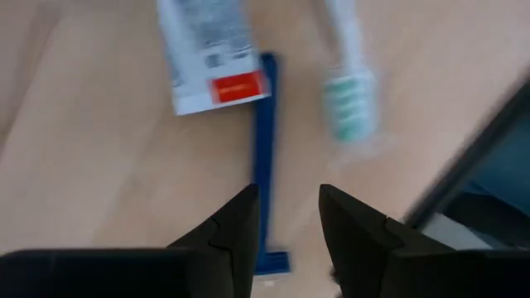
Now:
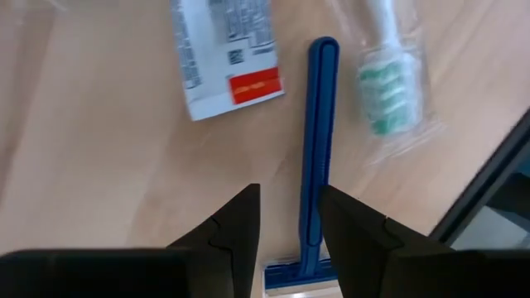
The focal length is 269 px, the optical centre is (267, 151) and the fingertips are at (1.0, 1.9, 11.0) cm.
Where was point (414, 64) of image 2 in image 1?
[372, 82]
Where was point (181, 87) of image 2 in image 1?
[169, 85]
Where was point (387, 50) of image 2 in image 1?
[347, 69]
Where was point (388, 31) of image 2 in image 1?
[348, 52]
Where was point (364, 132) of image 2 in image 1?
[327, 137]
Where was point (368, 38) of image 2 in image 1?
[331, 56]
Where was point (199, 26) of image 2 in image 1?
[184, 33]
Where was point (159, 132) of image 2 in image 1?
[144, 123]
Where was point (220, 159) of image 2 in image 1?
[198, 151]
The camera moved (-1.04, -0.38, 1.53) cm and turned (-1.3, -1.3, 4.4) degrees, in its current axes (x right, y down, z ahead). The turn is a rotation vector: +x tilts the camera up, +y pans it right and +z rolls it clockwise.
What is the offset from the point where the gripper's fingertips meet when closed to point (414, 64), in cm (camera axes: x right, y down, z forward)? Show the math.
In image 1: (372, 82)
Lens distortion: small
Without the rotation = (372, 82) rotated by (1.3, 1.3, -4.4) degrees = (374, 67)
Shift in x = 374 - 414 = -40 px
Pixels from centre = 374 - 267 = 107 px
Depth = (focal length × move right - pixels from centre × move ahead) / shift = (269 × (-1.04) - 107 × 1.53) / (-40) = (-279.76 - 163.71) / (-40) = -443.47 / (-40) = 11.1 cm
Right of the camera = (x - centre x) × depth / focal length = (414 - 267) × 11.1 / 269 = 6.1 cm
Down from the camera = (y - centre y) × depth / focal length = (64 - 151) × 11.1 / 269 = -3.6 cm
Offset = (right, down, depth) - fingertips = (6.1, -3.6, 11.1) - (1.0, 1.9, 11.0) = (5.1, -5.5, 0.1) cm
Is that point where the fingertips would close? no
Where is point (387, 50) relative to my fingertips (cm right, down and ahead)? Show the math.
In image 1: (347, 69)
Lens distortion: small
Without the rotation = (347, 69) rotated by (1.3, 1.3, -4.4) degrees = (347, 55)
Shift in x = 347 - 387 = -40 px
Pixels from centre = 347 - 267 = 80 px
Depth = (focal length × move right - pixels from centre × move ahead) / shift = (269 × (-1.04) - 80 × 1.53) / (-40) = (-279.76 - 122.4) / (-40) = -402.16 / (-40) = 10.1 cm
Right of the camera = (x - centre x) × depth / focal length = (387 - 267) × 10.1 / 269 = 4.5 cm
Down from the camera = (y - centre y) × depth / focal length = (50 - 151) × 10.1 / 269 = -3.8 cm
Offset = (right, down, depth) - fingertips = (4.5, -3.8, 10.1) - (1.0, 1.9, 11.0) = (3.5, -5.7, -0.9) cm
Is that point where the fingertips would close? no
